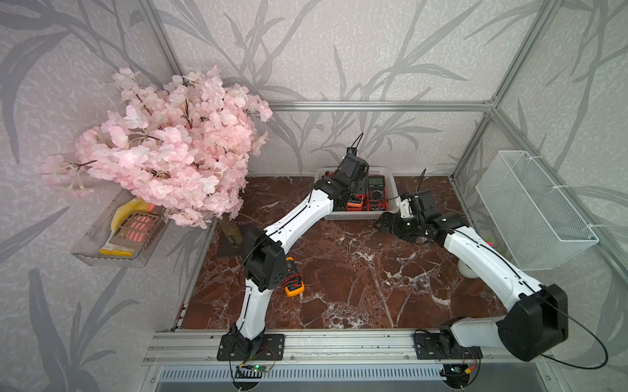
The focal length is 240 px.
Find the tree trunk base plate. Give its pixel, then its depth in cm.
(233, 229), 90.6 cm
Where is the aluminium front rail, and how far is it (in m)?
(352, 345), 0.767 m
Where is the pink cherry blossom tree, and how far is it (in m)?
(185, 144), 0.466 m
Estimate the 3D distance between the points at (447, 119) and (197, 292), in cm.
121.0
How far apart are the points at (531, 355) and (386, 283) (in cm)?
49.6
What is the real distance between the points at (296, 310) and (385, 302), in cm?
30.8
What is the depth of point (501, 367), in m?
0.724
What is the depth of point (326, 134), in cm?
109.1
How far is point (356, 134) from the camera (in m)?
1.092
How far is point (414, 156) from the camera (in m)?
1.196
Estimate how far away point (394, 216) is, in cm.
73.2
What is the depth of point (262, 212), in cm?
109.0
